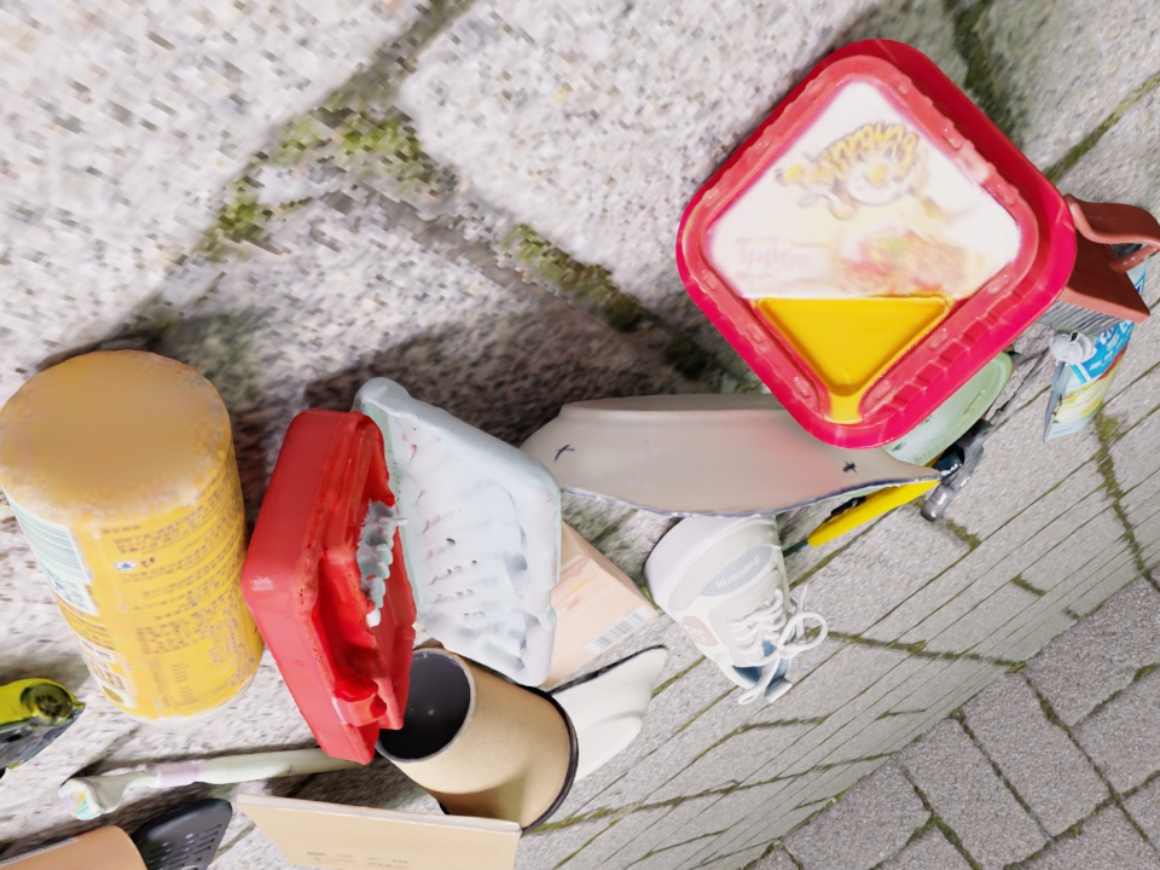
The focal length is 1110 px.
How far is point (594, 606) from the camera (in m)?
0.606
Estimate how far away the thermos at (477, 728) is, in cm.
62.9
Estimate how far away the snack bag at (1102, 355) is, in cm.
73.7
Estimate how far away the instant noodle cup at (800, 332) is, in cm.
42.1
